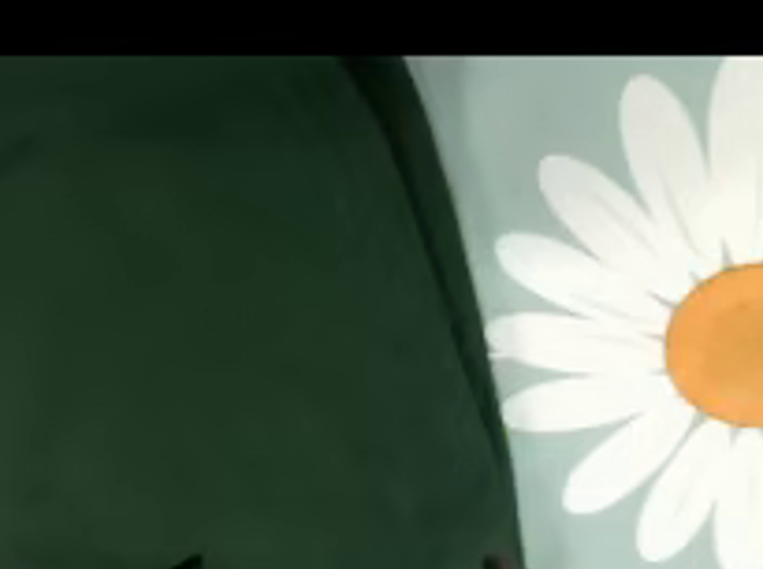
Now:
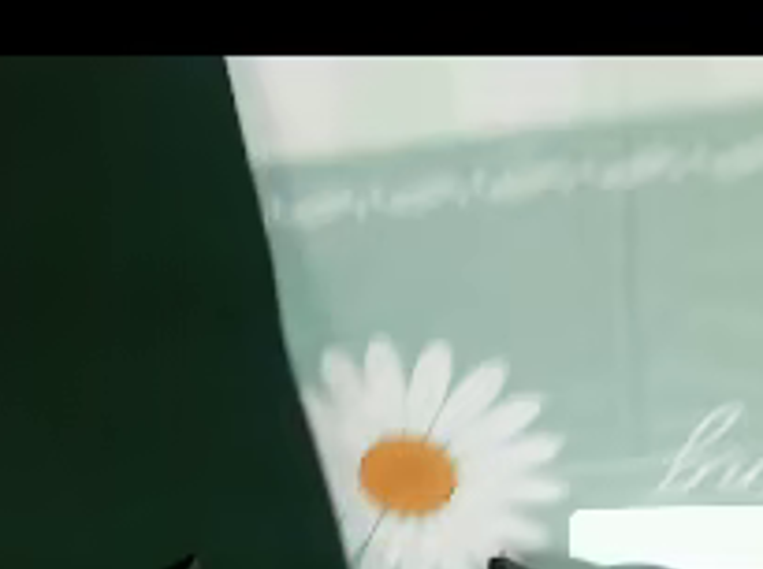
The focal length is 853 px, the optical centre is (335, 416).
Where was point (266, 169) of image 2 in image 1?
out of view
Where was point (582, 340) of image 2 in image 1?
out of view
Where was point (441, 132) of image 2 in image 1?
out of view
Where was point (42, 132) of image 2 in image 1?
out of view
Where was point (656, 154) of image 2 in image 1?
out of view
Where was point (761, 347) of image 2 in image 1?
out of view
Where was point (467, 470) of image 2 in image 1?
out of view
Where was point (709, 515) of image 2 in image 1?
out of view
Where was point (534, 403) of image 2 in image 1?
out of view
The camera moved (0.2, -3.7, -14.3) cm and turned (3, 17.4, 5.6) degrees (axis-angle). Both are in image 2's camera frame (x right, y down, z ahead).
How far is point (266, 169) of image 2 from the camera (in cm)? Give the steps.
Same point in image 1: out of view, so can't triangulate
Depth by eye ≈ 30.4 cm
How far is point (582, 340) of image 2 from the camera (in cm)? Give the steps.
Same point in image 1: out of view, so can't triangulate
Depth by eye ≈ 31.7 cm
